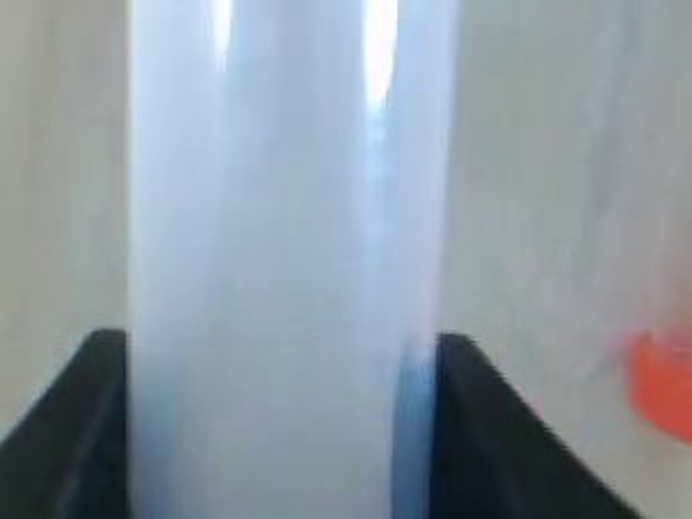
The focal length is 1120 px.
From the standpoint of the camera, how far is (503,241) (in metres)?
0.236

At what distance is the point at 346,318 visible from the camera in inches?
3.66

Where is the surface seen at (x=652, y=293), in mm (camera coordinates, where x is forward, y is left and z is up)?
(234, -62, -6)

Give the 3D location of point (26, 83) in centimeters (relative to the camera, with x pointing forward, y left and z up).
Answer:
(21.8, 6.3, 3.5)

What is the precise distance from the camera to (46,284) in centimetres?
24.5

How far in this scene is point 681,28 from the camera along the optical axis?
21.9cm

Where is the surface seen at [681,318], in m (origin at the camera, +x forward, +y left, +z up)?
(0.232, -0.067, -0.011)

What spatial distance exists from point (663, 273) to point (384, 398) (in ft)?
0.490

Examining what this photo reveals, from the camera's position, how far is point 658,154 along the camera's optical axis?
22.6cm

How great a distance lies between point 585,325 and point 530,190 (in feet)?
0.099

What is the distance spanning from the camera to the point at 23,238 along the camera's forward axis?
0.763ft

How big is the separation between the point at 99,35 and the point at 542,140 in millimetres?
94

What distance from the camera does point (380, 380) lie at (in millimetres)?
96

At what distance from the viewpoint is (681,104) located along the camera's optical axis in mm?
223

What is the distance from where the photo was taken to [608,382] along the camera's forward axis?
24.1 cm

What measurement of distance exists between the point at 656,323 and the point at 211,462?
0.160 metres
